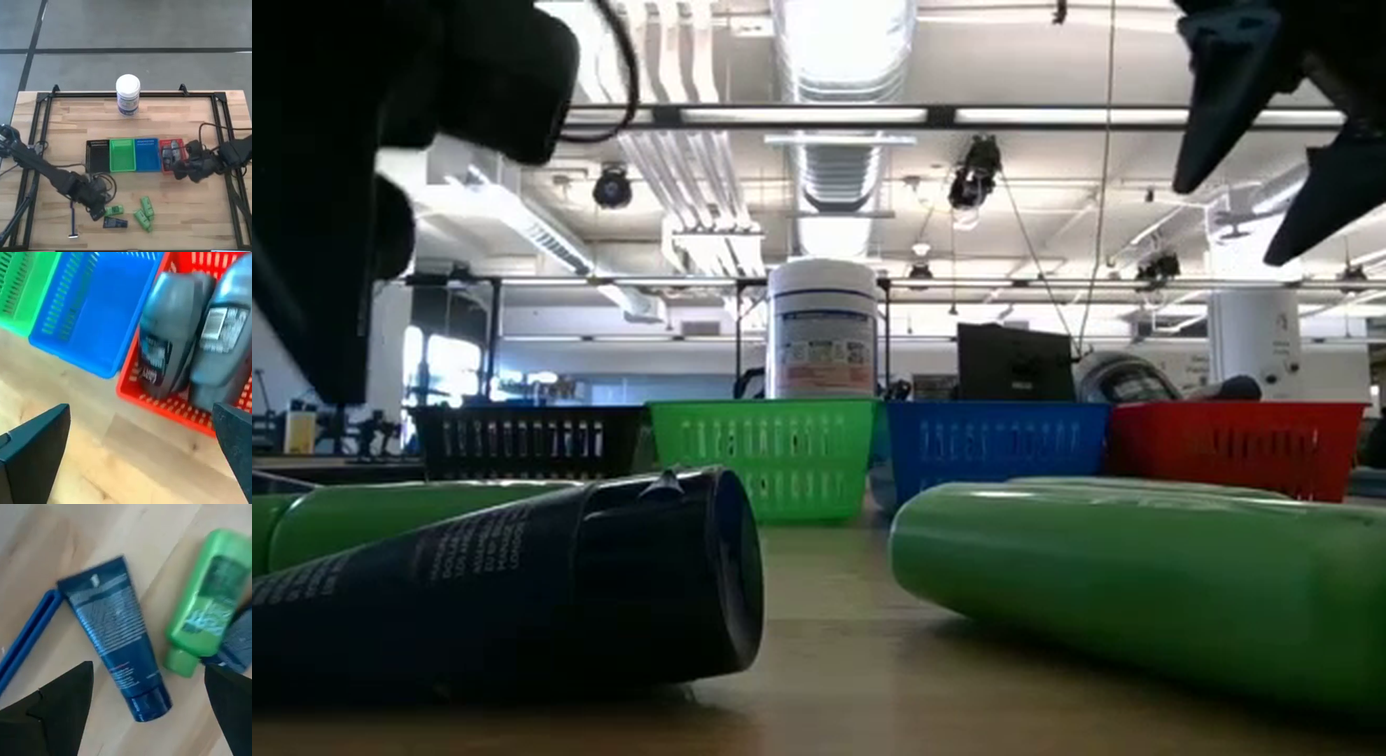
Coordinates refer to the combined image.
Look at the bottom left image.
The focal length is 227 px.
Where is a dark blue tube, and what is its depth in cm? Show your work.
Position in the image: (116, 637)
Edge pixels: (89, 569), (150, 720)
Size in pixels = √((150 − 89)² + (720 − 569)²) = 163 px
Physical size ≈ 10.1 cm
Depth = focal length × physical size / size in pixels = 227 × 10.1 / 163 = 14.1 cm
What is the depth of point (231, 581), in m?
0.145
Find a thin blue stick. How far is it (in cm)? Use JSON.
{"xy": [18, 655], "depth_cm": 13.5}
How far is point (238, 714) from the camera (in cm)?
8.0
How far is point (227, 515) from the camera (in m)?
0.166
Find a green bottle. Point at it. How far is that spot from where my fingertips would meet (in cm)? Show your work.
Where the fingertips would meet: pixel (150, 671), depth ≈ 11.0 cm
Green bottle: pixel (211, 609), depth ≈ 14.4 cm
Ahead = object depth − fingertip depth = 14.4 − 11.0 = 3.4 cm
Right of the fingertips ≈ 4.2 cm
Down from the fingertips ≈ -3.4 cm
Distance = √(ahead² + right² + down²) = √(3.4² + 4.2² + (-3.4)²) = 6.4 cm
